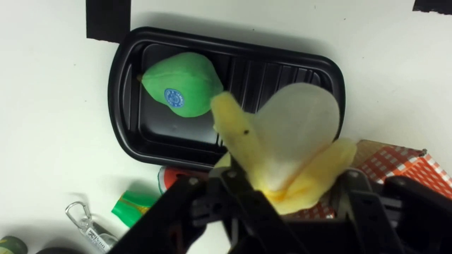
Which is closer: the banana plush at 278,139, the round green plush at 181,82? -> The banana plush is nearer the lens.
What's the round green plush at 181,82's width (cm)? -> Close to 6.8 centimeters.
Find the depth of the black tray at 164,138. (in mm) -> The camera is 330 millimeters from the black tray at 164,138.
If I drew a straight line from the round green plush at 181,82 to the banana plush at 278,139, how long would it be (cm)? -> Looks like 13.2 centimeters.
